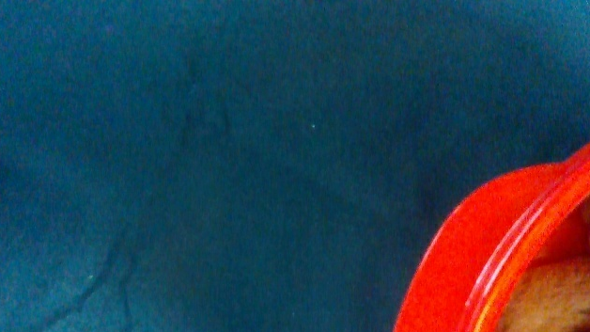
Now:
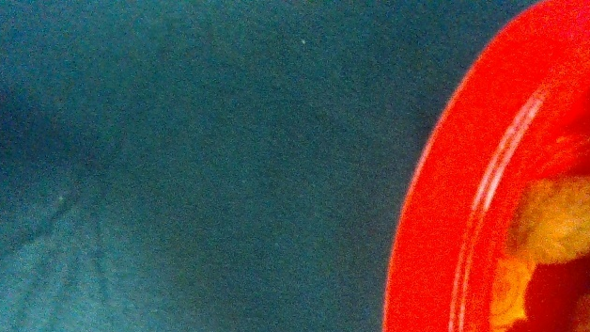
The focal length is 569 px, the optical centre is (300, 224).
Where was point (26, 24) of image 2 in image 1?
[53, 115]
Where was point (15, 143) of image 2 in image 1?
[46, 226]
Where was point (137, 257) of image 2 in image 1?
[163, 330]
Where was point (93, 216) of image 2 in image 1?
[122, 293]
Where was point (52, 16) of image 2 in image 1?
[77, 107]
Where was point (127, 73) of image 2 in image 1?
[150, 159]
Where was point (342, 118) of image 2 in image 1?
[351, 196]
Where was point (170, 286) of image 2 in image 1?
out of view
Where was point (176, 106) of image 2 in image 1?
[196, 189]
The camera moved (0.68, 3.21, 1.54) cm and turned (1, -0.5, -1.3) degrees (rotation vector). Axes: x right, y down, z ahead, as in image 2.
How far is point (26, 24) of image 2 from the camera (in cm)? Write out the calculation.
In image 1: (53, 115)
Lens distortion: small
With the camera's turn undone = (53, 115) rotated by (-1, 0.5, 1.3) degrees = (62, 120)
Disparity in y = 120 - 24 = 96 px
Pixels from centre = 120 - 224 = -104 px
Depth = (focal length · move down - pixels from centre · move ahead) / disparity = (569 · 3.21 - (-104) · 1.54) / 96 = (1826.49 - (-160.16)) / 96 = 1986.65 / 96 = 20.7 cm
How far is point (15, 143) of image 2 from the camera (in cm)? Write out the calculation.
In image 1: (46, 226)
Lens distortion: small
With the camera's turn undone = (46, 226) rotated by (-1, 0.5, 1.3) degrees = (52, 230)
Disparity in y = 230 - 143 = 87 px
Pixels from centre = 230 - 224 = 6 px
Depth = (focal length · move down - pixels from centre · move ahead) / disparity = (569 · 3.21 - 6 · 1.54) / 87 = (1826.49 - 9.24) / 87 = 1817.25 / 87 = 20.9 cm
